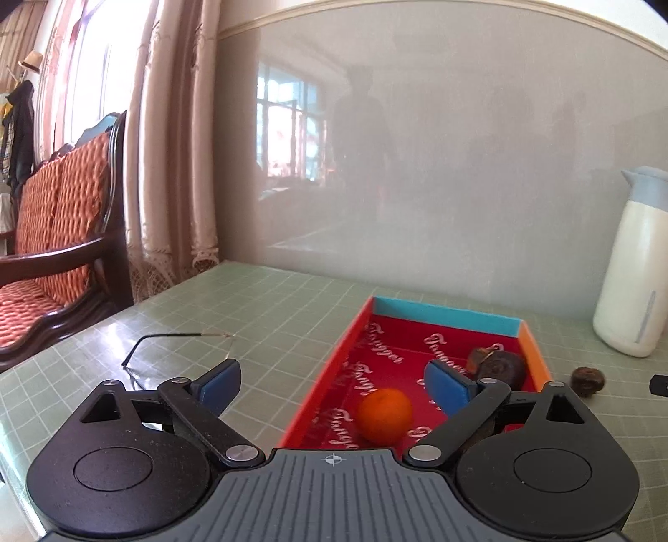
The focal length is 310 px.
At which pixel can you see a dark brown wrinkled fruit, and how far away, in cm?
[499, 365], 24.1 cm

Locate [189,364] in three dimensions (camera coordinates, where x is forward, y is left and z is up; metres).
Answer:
(0.281, 0.144, -0.076)

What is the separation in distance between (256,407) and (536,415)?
21.6 centimetres

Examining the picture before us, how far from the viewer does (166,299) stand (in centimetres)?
41.6

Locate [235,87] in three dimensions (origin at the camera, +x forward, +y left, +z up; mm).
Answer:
(536, 207, 423)

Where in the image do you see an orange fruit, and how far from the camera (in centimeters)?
(385,415), 19.2 centimeters

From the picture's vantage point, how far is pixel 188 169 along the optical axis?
54.9cm

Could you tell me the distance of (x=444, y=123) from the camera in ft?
1.379

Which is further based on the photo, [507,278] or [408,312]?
[507,278]

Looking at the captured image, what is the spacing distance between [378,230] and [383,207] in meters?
0.040

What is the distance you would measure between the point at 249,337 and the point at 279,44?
55.3 centimetres

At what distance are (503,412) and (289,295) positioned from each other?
39.3 cm

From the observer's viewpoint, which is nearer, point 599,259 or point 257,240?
point 599,259

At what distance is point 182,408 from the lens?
7.5 cm

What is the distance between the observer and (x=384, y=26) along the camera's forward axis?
0.391 m

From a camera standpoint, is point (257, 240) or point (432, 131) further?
point (257, 240)

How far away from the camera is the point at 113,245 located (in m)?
0.580

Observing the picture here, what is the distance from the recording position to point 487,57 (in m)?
0.348

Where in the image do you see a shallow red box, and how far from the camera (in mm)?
[378, 354], 314 mm

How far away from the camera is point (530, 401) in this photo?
80 mm
